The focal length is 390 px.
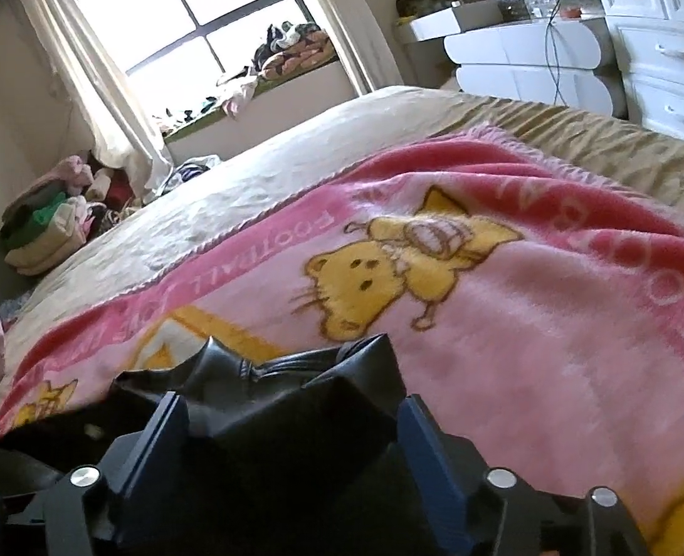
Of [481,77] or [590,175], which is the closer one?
[590,175]

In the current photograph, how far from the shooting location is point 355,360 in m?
0.21

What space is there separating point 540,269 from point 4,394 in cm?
102.9

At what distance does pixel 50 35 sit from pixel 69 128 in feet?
2.53

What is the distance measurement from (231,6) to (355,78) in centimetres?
138.4

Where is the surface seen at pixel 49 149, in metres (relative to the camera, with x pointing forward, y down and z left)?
(2.210, -1.051, 2.192)

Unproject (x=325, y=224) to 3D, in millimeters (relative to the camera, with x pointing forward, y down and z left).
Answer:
(527, -74, 23)

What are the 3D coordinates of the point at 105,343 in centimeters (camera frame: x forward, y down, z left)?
(52.8, 10.2, 37.8)

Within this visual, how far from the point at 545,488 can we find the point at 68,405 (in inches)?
21.82

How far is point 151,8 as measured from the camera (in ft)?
7.88

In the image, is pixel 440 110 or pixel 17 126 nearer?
pixel 440 110

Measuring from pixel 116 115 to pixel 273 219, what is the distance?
2.24m

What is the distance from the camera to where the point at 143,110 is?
2296 millimetres

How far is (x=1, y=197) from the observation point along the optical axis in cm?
187.5

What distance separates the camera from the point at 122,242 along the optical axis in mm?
1204

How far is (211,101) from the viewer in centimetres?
253.0

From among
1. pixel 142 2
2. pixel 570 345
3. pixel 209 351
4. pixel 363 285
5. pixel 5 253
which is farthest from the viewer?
pixel 142 2

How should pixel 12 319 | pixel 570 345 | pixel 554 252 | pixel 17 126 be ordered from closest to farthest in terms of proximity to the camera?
pixel 570 345
pixel 554 252
pixel 12 319
pixel 17 126

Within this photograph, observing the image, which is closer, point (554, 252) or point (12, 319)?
point (554, 252)

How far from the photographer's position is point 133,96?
221.8cm

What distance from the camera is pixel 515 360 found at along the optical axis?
0.22m

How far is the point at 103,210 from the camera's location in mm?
1858

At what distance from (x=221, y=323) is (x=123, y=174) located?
7.716 feet
